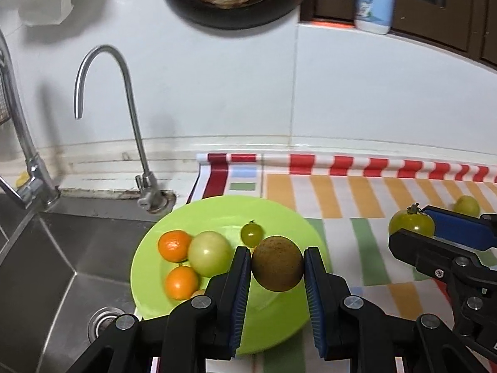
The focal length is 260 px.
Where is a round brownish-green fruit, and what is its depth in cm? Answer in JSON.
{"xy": [276, 256], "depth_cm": 11.2}
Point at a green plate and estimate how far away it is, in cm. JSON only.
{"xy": [274, 317], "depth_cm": 21.9}
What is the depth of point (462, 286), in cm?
8.2
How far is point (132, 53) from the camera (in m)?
0.320
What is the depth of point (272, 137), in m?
0.423
